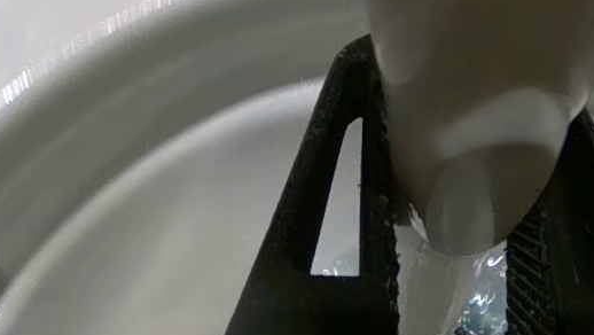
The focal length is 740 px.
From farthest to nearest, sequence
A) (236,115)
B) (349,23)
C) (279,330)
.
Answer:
(236,115)
(349,23)
(279,330)

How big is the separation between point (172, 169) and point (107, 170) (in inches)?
1.01

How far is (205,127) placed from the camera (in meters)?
0.27

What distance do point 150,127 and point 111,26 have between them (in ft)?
0.16

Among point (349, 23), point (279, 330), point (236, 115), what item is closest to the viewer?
point (279, 330)

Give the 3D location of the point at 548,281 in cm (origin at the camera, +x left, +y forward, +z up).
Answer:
(-2.9, 8.3, -1.3)

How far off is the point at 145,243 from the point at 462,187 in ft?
0.68

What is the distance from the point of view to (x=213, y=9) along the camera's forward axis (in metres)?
0.23

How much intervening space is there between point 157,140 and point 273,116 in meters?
0.04

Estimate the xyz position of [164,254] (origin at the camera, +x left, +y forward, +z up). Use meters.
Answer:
(0.049, 0.287, -0.032)

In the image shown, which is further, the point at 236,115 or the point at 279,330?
the point at 236,115

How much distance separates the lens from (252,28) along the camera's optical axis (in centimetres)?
23.9

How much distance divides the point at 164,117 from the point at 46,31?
5.2 cm

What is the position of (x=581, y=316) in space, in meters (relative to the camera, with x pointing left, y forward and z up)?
(-0.030, 0.076, -0.016)

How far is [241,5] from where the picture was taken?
9.01 inches

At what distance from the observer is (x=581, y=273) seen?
0.09m

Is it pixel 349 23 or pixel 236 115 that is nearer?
pixel 349 23

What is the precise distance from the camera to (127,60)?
8.93 inches

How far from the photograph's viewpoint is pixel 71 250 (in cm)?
26.4

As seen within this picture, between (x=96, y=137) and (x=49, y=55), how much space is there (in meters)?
0.04

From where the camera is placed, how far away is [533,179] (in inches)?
3.52

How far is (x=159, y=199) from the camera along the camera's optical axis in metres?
0.28
